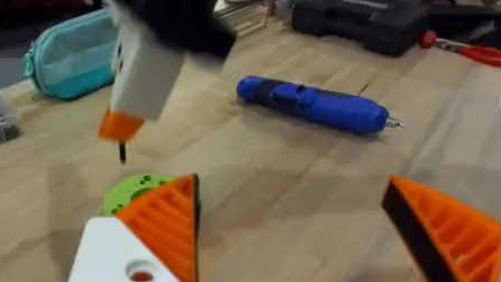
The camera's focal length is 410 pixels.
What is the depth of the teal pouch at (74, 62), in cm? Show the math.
Real size ≈ 10.2 cm
Edge pixels: (60, 24), (87, 93)
Apparent size = sqrt((87 - 60)^2 + (93 - 24)^2) = 74 px
Depth = focal length * real size / apparent size = 410 * 10.2 / 74 = 56.5 cm
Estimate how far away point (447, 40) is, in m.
0.81
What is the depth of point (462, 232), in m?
0.14
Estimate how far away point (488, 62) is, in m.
0.75
